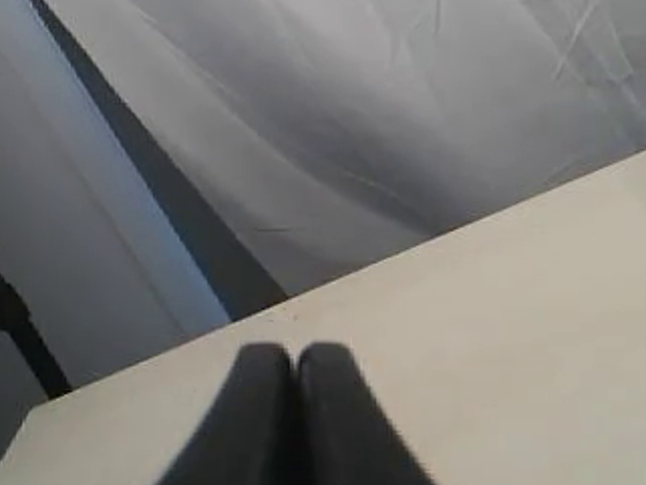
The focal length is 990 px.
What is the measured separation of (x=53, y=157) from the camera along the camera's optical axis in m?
1.065

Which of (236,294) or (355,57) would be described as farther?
(236,294)

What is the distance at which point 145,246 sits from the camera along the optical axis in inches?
43.70

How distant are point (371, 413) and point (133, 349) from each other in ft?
3.635

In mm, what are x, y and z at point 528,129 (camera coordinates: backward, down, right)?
(-858, -98, 177)

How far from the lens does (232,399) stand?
0.331 feet

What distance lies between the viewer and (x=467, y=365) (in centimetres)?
56.1

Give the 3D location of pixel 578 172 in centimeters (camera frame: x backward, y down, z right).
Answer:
(-87.2, -6.2, 22.3)

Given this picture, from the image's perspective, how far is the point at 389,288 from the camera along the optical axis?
0.684 meters

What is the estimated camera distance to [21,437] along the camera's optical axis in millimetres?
766

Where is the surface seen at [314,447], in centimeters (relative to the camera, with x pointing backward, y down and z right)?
(-9.3, 1.9, -0.1)

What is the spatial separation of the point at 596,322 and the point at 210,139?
52.5 centimetres

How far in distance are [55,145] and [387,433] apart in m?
1.013

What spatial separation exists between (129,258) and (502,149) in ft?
1.512

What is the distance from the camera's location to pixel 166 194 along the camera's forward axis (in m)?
1.065

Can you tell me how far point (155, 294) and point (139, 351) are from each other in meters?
0.082

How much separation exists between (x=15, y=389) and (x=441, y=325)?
78.7cm

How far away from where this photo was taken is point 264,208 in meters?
1.014

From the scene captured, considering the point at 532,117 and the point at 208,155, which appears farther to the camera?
the point at 208,155

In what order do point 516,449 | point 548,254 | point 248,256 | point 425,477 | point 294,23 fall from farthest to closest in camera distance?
point 248,256 → point 294,23 → point 548,254 → point 516,449 → point 425,477

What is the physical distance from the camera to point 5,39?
39.31 inches

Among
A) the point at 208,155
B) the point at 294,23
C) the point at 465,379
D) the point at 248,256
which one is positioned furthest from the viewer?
the point at 248,256

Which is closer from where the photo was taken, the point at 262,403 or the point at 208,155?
the point at 262,403
